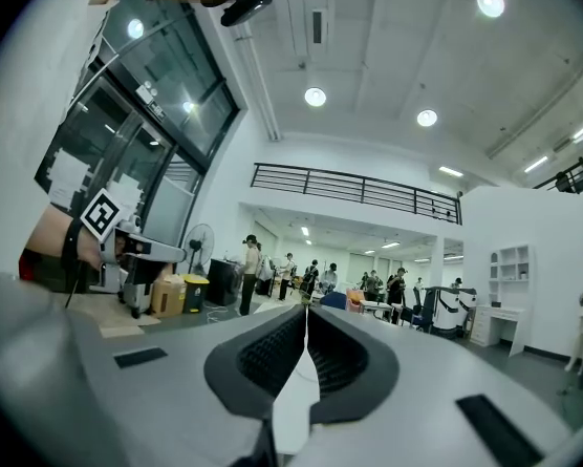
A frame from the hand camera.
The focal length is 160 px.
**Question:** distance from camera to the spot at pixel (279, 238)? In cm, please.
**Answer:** 730.0 centimetres from the camera.

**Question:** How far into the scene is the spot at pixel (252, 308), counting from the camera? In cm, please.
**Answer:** 326.0 centimetres from the camera.

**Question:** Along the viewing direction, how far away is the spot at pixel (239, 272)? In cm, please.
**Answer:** I'd say 319.7 centimetres.

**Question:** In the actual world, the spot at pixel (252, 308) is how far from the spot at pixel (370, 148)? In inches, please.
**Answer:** Estimated: 211.3 inches.

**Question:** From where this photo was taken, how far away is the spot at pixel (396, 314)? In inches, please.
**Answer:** Its depth is about 127.3 inches.

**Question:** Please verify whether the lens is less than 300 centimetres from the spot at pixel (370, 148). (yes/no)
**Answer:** No

